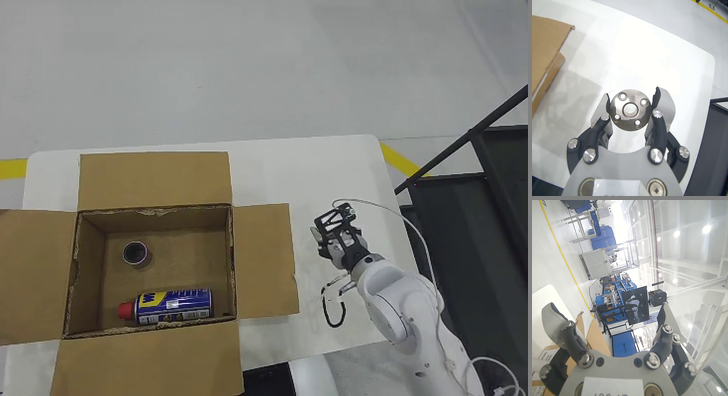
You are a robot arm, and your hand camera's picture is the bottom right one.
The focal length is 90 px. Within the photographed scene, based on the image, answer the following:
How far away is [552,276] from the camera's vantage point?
1227mm

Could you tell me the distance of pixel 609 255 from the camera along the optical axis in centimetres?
335.8

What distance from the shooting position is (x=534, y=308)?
0.27 m

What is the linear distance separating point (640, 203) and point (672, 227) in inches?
149.80

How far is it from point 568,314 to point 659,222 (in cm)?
780.0

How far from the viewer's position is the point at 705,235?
365.3 centimetres

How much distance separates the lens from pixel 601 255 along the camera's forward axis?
9.804ft

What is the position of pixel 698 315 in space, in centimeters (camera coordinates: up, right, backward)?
(-94.3, 367.0, -503.2)

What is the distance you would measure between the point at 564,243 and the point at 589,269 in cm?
118.8

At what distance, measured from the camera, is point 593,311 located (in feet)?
8.15

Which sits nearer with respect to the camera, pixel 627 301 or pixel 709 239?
pixel 627 301

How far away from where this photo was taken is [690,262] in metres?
4.67

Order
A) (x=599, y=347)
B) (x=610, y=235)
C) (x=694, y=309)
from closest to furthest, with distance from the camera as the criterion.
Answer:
(x=599, y=347) < (x=694, y=309) < (x=610, y=235)

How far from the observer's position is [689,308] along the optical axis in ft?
15.46

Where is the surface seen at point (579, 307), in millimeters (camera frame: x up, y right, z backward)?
(-208, -1141, -1885)

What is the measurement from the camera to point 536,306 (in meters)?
0.28

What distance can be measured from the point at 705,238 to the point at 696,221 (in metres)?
0.87

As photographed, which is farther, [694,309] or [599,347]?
[694,309]

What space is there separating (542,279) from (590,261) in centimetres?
219.9

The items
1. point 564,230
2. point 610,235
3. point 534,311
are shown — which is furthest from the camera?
point 610,235

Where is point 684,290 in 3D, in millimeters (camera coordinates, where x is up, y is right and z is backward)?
(355, 2554, -4445)

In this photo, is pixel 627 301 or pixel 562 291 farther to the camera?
pixel 627 301

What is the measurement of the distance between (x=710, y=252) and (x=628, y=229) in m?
6.90
